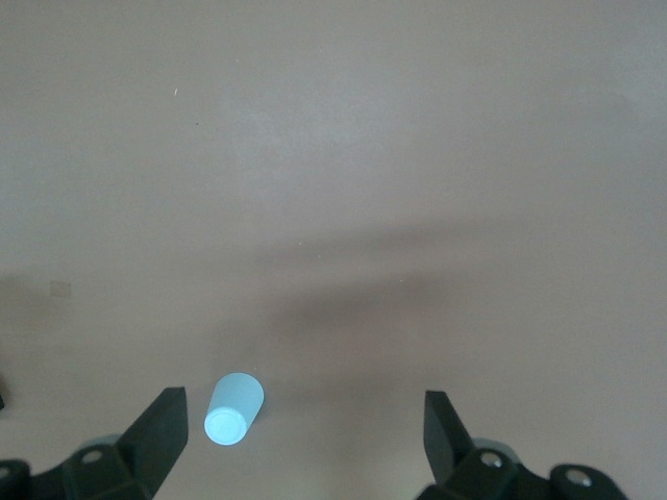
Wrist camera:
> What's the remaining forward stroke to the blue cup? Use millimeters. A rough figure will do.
365
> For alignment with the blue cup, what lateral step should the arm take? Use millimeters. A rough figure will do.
121 left
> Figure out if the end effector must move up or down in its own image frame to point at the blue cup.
down
